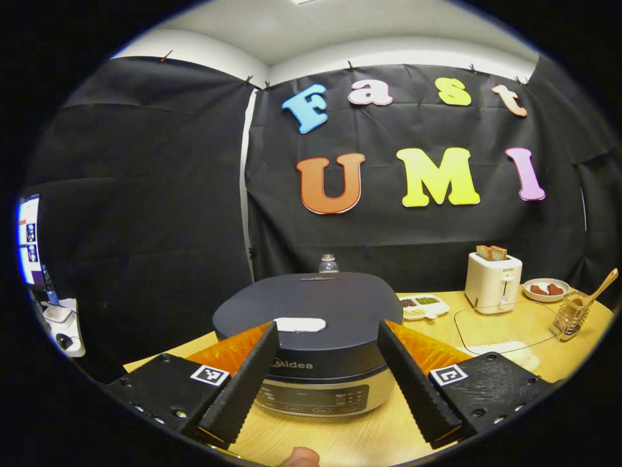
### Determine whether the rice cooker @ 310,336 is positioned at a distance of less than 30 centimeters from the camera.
yes

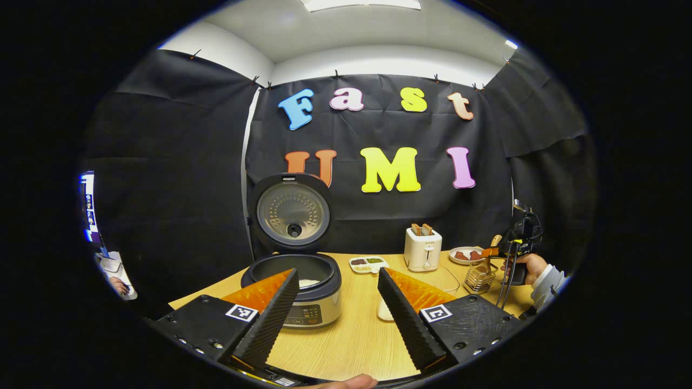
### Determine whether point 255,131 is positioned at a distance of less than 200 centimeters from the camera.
yes

